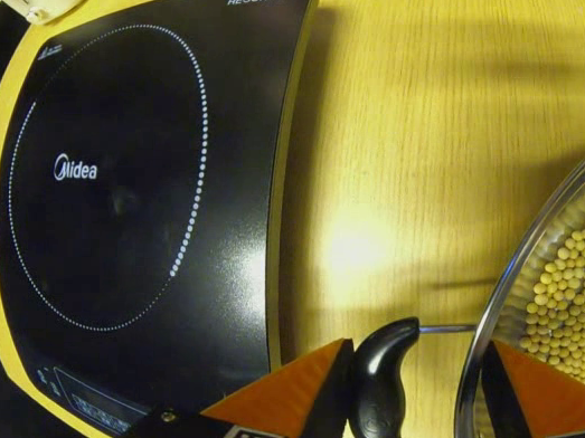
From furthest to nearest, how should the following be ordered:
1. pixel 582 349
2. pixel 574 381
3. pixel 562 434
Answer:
pixel 582 349
pixel 574 381
pixel 562 434

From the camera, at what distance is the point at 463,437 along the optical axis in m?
0.10

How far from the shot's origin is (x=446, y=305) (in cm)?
16.1

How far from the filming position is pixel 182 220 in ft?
0.55

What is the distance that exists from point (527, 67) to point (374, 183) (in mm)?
116

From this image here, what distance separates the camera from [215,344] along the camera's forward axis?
0.525ft

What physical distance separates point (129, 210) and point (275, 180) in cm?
8.6

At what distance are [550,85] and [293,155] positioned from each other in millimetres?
150

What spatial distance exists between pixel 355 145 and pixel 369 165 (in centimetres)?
1.4

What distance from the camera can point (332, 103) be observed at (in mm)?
182

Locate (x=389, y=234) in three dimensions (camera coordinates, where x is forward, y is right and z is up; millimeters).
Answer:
(171, 48, -9)

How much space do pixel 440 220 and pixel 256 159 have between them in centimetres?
9.3

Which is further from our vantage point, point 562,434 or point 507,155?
point 507,155

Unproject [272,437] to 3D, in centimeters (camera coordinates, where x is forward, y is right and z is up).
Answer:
(7.5, -1.1, -6.1)

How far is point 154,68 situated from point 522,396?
0.24 meters

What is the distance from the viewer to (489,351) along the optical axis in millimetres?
111

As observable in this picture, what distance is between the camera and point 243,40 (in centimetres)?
16.2

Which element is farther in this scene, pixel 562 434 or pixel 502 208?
pixel 502 208

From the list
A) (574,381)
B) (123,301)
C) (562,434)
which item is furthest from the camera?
(123,301)

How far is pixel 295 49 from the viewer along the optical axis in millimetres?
154

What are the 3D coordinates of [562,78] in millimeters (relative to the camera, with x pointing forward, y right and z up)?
(142, 143, 92)

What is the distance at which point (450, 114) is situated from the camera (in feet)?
0.53
